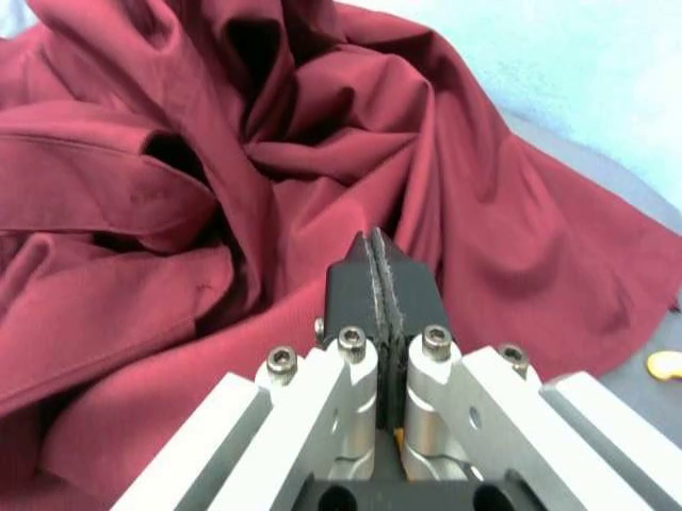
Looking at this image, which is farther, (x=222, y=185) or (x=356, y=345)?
(x=222, y=185)

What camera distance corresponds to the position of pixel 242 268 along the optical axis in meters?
0.172

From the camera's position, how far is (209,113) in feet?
0.488

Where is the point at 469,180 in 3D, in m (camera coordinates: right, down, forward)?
(0.091, -0.040, 0.239)

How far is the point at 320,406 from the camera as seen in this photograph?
7.1cm

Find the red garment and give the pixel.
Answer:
(214,212)

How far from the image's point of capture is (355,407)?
8.9cm

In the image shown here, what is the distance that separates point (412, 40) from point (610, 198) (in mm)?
173

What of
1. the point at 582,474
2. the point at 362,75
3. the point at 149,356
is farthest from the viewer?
the point at 362,75

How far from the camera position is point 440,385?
0.087m

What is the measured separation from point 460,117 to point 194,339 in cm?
20.5

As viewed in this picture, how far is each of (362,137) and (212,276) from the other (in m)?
0.097

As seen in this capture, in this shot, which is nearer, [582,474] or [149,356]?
[582,474]

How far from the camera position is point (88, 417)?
13.2 cm

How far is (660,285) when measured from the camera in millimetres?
240

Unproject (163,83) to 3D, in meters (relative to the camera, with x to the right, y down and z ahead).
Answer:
(-0.072, -0.054, 0.142)

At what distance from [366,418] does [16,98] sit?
0.239m

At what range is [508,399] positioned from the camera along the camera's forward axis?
70 millimetres
